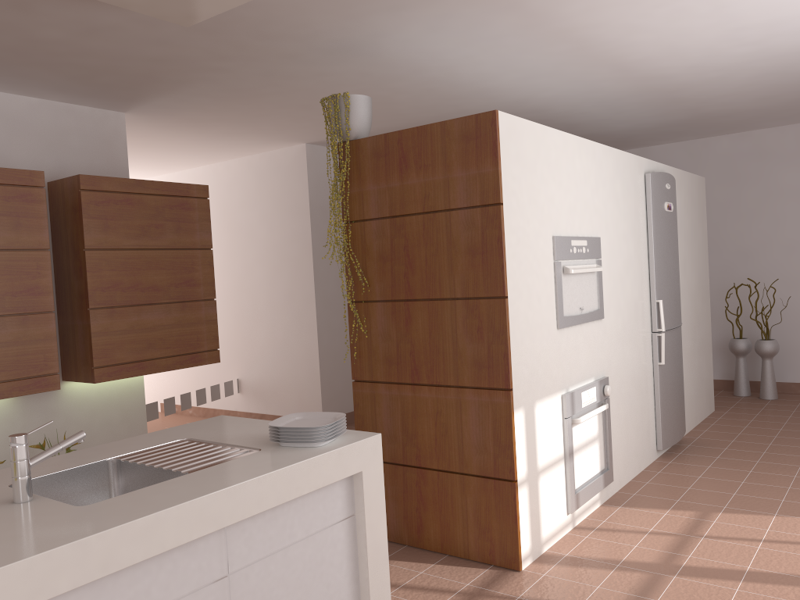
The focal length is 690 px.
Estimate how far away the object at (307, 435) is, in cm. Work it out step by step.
Edge pixels: (269, 432), (344, 432)
True size ≈ 24.4 cm
Apparent size = 344 - 269 = 75 px
Distance = focal length × true size / apparent size = 690 × 24.4 / 75 = 224.5 cm
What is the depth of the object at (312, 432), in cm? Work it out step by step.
Edge pixels: (269, 436), (346, 428)
True size ≈ 25.1 cm
Apparent size = √((346 - 269)² + (436 - 428)²) = 77 px
Distance = focal length × true size / apparent size = 690 × 25.1 / 77 = 224.9 cm
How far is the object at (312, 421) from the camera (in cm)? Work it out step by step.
Edge pixels: (270, 422), (345, 419)
True size ≈ 24.5 cm
Apparent size = √((345 - 270)² + (422 - 419)²) = 75 px
Distance = focal length × true size / apparent size = 690 × 24.5 / 75 = 225.4 cm
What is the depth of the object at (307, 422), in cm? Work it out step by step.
Edge pixels: (269, 424), (346, 420)
True size ≈ 25.1 cm
Apparent size = √((346 - 269)² + (424 - 420)²) = 77 px
Distance = focal length × true size / apparent size = 690 × 25.1 / 77 = 224.9 cm
